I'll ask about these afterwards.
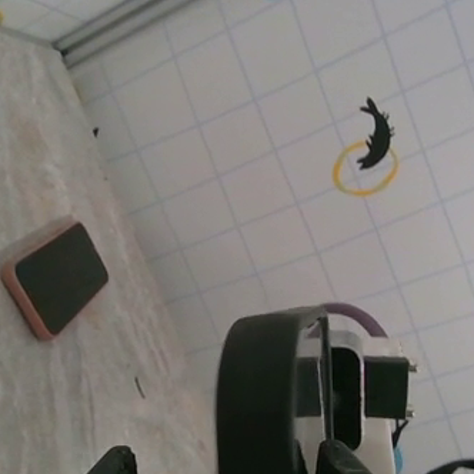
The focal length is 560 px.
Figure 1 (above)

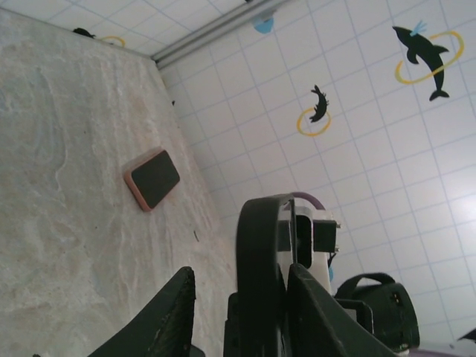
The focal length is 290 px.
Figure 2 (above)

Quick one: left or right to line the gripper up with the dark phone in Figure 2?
left
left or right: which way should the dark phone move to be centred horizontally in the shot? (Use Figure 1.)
right
